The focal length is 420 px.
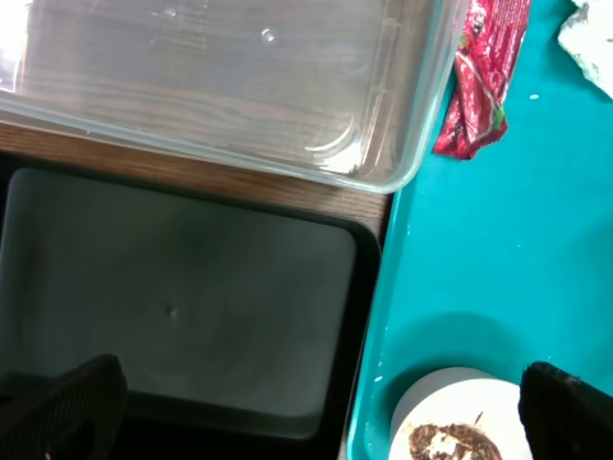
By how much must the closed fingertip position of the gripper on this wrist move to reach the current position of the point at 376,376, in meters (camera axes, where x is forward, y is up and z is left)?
(0.219, -0.078, -0.050)

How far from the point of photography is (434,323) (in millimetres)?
310

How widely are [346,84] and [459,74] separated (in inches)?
3.02

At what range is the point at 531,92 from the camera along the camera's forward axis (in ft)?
0.962

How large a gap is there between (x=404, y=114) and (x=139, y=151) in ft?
0.617

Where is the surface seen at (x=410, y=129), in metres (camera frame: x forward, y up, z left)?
(0.202, 0.049, -0.051)

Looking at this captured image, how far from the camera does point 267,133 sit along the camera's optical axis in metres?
0.296

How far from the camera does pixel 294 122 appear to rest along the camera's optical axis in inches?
11.62

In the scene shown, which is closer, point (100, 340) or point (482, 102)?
point (482, 102)

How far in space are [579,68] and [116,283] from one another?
37.1 cm

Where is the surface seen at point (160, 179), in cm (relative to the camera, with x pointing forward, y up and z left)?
(30.0, 3.6, 10.4)

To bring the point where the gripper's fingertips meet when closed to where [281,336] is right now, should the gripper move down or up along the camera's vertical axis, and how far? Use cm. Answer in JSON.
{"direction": "down", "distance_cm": 4.6}

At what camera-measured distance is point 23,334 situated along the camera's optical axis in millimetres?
309

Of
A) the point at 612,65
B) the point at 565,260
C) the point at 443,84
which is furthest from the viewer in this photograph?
the point at 565,260

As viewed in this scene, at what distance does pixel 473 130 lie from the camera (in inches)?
11.34

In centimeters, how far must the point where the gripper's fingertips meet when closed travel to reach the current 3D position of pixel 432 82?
15.3

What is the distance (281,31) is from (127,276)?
0.206 meters

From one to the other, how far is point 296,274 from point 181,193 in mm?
101

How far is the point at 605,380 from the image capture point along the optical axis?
31.6 centimetres

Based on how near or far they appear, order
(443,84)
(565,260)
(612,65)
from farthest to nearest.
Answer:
(565,260) > (612,65) > (443,84)

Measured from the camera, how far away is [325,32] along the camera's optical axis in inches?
11.32

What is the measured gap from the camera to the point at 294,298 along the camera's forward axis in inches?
12.21

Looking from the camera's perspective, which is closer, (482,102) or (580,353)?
(482,102)

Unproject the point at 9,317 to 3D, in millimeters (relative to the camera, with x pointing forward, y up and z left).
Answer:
(308, -63, 215)

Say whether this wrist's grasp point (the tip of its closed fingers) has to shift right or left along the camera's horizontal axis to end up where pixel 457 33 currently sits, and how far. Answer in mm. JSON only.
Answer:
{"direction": "right", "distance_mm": 68}

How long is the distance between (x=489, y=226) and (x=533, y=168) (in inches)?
2.12
